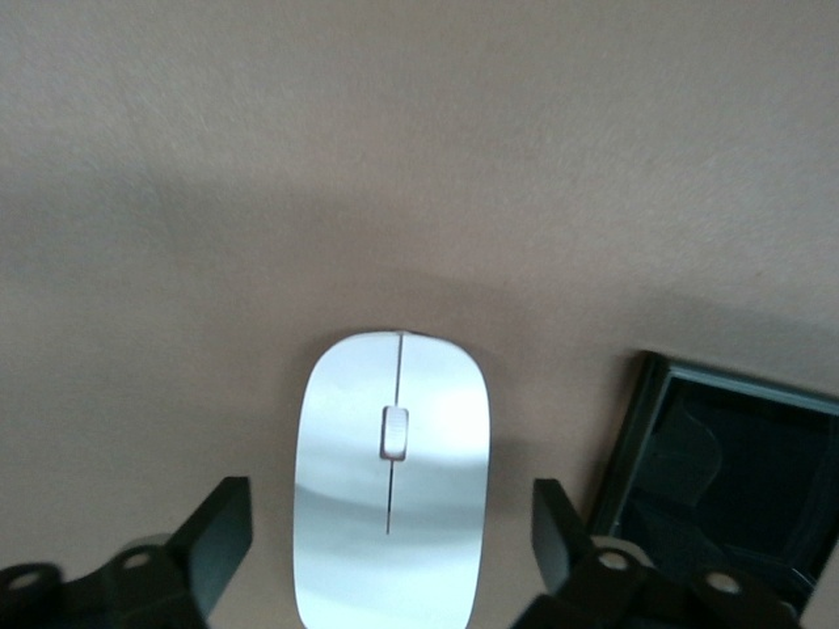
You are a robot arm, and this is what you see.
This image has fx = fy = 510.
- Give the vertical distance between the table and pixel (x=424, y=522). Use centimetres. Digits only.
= 2.2
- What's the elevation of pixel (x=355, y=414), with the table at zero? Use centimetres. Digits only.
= 1.9
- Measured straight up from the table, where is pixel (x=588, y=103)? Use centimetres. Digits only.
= 0.0
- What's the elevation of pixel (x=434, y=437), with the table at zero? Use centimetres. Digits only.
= 2.1
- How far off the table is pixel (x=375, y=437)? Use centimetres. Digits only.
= 2.1
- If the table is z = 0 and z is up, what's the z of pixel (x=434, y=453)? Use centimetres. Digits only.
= 2.2
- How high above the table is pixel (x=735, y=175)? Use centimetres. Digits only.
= 0.0
